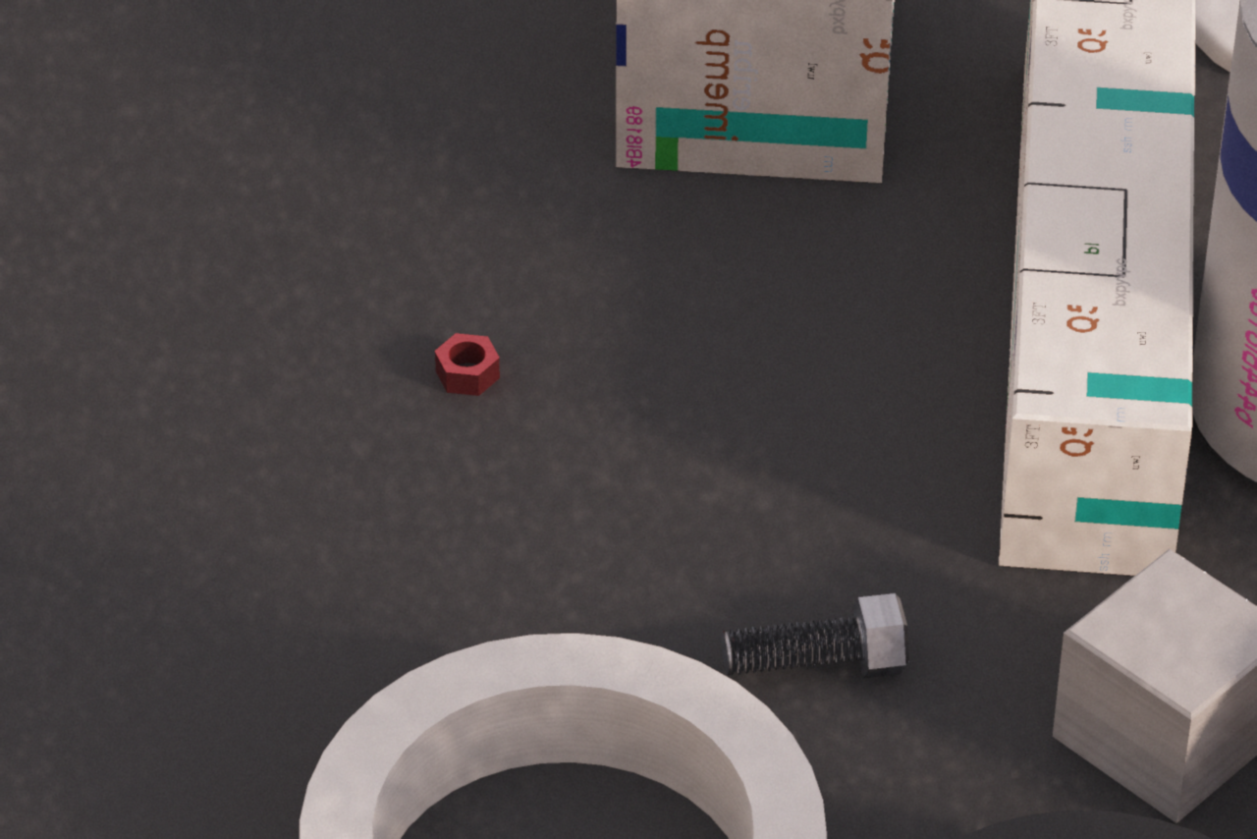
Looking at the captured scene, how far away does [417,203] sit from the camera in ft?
3.406

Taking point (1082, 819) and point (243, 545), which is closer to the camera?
point (1082, 819)

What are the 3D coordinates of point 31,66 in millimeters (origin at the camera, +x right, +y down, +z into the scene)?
(-146, -87, 1074)

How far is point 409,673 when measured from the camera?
899 mm

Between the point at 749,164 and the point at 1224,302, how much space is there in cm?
14.3

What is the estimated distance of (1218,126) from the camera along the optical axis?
1.059 meters

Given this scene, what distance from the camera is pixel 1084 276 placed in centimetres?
95.2

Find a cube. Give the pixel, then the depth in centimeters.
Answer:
(1163, 685), 88.4 centimeters

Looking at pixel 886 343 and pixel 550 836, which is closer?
pixel 550 836

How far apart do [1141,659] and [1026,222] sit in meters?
0.120

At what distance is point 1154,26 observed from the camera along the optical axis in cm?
101.4

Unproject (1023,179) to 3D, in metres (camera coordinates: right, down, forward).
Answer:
(0.089, -0.054, 0.986)

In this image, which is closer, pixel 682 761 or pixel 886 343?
pixel 682 761

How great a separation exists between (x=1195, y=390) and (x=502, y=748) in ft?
0.603

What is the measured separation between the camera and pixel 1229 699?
34.96 inches

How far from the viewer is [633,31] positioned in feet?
3.337

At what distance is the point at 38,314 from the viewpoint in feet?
3.314

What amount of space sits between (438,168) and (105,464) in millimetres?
123
